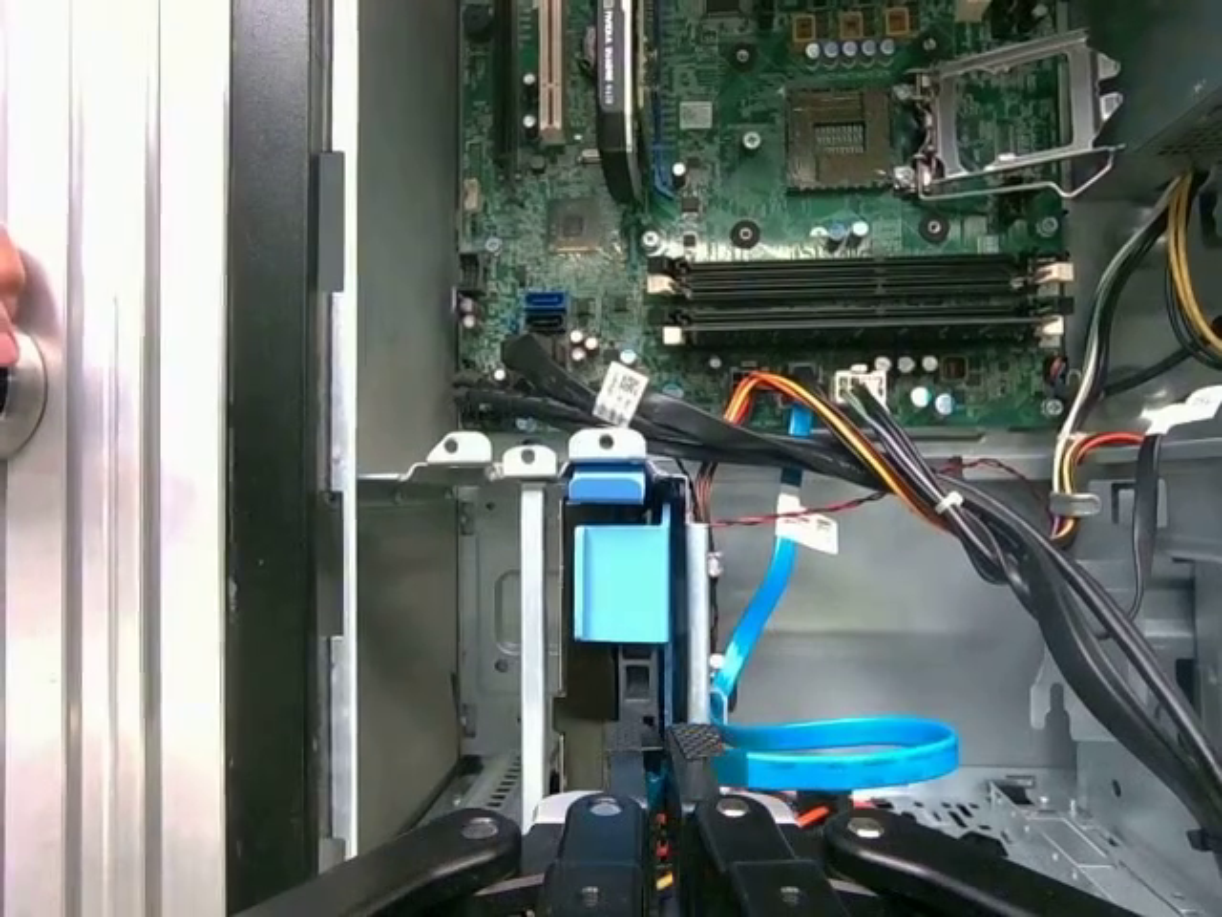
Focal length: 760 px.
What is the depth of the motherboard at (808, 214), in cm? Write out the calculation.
Physical size: about 24.3 cm
Edge pixels: (461, 214), (1062, 214)
Size in the image = 1062 - 461 = 601 px
Depth = focal length * physical size / size in the image = 760 * 24.3 / 601 = 30.7 cm
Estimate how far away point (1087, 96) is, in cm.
27.4
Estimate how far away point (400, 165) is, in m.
0.259
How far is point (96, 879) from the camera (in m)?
0.351
